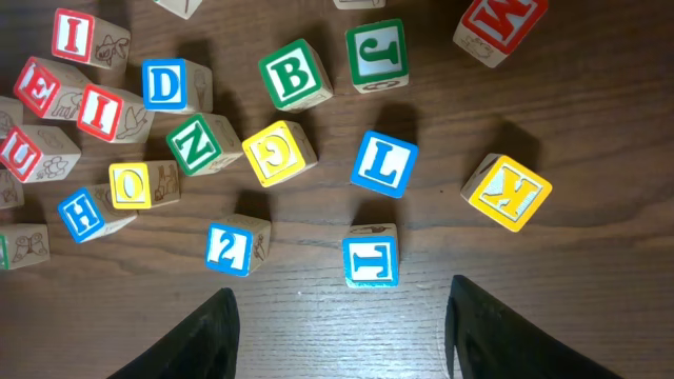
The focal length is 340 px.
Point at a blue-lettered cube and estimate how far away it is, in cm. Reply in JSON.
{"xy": [387, 154], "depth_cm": 18.4}
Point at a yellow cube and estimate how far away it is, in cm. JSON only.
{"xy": [277, 148], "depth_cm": 19.6}
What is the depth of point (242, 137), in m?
0.23
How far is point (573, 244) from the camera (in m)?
0.20
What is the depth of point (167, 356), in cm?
6.2
